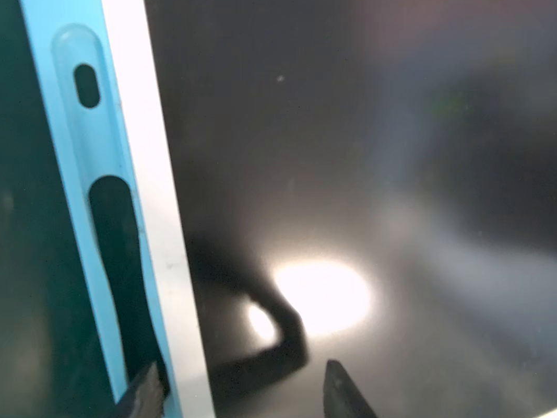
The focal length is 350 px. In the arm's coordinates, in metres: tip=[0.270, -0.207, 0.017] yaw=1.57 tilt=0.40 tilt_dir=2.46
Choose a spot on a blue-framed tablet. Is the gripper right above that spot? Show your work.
Blue-framed tablet: pixel (395, 63)
Going straight down, the gripper lands at: (241, 356)
Offset right in the picture ≈ 0.043 m
Offset up in the picture ≈ 0.075 m
Picture right, in the arm's axes = (cos(yaw), sin(yaw)) = (cos(1.57), sin(1.57)) = (0.001, 1.000)
Picture up, in the arm's axes = (-sin(yaw), cos(yaw)) = (-1.000, 0.001)
Move = offset right × picture right + offset up × picture up = 0.043 × (0.001, 1.000) + 0.075 × (-1.000, 0.001) = (-0.075, 0.043) m
New position = tip + move = (0.270, -0.207) + (-0.075, 0.043) = (0.195, -0.164) m
Length of the move = √((-0.075)² + 0.043²) = 0.086 m
Lined up (within 0.02 m)? 0.086 ≥ 0.02, so no
